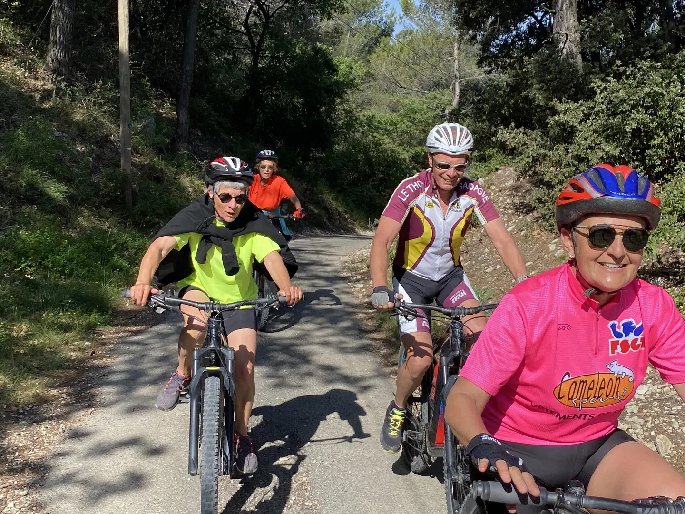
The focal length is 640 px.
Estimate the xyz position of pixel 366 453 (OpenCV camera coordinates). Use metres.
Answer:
(0.19, 1.52, 4.95)

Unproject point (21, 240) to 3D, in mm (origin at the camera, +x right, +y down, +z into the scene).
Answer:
(-4517, -237, 9122)

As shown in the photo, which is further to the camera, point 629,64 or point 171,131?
point 171,131

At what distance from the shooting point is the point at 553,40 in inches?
535

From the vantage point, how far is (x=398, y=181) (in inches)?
1304

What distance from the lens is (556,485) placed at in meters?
2.56

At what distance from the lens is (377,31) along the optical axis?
52.4 meters

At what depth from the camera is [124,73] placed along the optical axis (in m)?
11.8

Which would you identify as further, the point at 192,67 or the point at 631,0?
the point at 192,67

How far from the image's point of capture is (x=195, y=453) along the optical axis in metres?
3.59

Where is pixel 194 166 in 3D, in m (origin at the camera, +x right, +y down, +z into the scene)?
(-4.27, -2.61, 18.58)

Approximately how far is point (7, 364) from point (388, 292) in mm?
4250

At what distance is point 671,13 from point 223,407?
1458 centimetres

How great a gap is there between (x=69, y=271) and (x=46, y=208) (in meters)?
2.23

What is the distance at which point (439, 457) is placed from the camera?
4.21m

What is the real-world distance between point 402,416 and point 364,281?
7001mm

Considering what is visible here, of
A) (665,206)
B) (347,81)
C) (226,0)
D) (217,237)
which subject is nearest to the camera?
(217,237)

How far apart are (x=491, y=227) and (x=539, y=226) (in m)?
7.13

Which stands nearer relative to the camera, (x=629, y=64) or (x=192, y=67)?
(x=629, y=64)

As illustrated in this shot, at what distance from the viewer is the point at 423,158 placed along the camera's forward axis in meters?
36.1

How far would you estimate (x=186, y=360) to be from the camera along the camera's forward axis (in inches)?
179

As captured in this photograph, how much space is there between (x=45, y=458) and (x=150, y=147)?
13150 millimetres

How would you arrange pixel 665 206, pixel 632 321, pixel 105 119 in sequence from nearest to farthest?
pixel 632 321, pixel 665 206, pixel 105 119
